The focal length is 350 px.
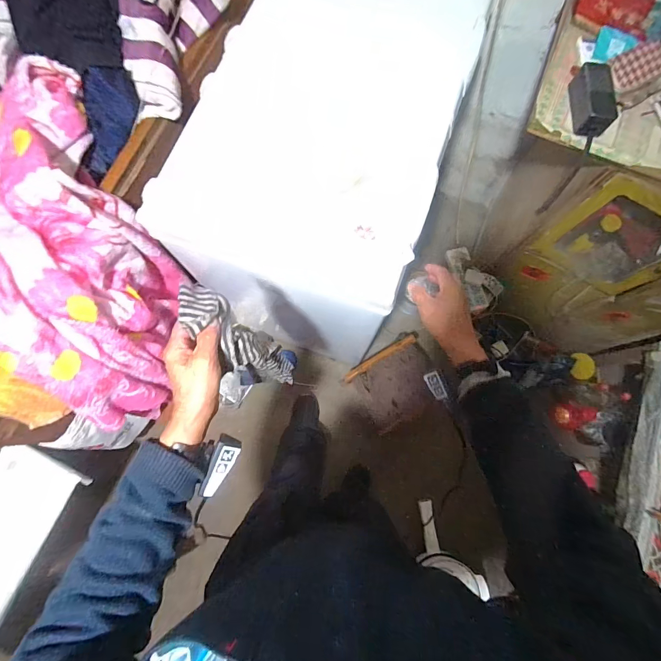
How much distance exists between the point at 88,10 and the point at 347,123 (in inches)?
23.70

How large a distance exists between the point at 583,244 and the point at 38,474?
1.515 meters

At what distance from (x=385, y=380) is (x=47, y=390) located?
89.9 centimetres

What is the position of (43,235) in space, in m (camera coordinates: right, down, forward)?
(-0.577, -0.190, 0.714)

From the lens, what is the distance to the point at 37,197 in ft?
2.213

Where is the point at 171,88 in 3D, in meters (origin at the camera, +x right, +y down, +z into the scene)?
(-0.353, -0.536, 0.789)

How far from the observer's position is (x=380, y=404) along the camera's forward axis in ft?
3.927

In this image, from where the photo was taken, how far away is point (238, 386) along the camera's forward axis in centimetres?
137.3

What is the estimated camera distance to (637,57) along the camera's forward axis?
0.683m

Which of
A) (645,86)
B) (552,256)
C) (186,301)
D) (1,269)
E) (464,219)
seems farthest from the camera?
(464,219)

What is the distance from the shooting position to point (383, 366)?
3.941 ft

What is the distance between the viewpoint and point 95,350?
69.8 cm

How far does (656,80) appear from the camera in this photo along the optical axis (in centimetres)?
71.5

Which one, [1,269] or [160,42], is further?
[160,42]

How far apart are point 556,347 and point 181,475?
1359 mm

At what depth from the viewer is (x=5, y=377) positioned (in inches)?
26.96

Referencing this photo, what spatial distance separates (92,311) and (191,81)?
0.631 metres

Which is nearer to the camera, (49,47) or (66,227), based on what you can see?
(66,227)

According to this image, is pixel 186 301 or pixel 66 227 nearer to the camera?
pixel 186 301

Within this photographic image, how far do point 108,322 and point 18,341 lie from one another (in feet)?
0.464

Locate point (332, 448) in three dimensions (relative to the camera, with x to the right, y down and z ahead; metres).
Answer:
(0.010, 0.449, 1.340)

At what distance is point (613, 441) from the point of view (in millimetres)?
1286

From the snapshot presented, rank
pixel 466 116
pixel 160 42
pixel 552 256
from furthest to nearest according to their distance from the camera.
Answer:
pixel 466 116
pixel 552 256
pixel 160 42
